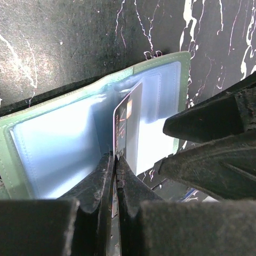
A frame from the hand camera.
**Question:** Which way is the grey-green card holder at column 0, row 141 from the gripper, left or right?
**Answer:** The answer is left.

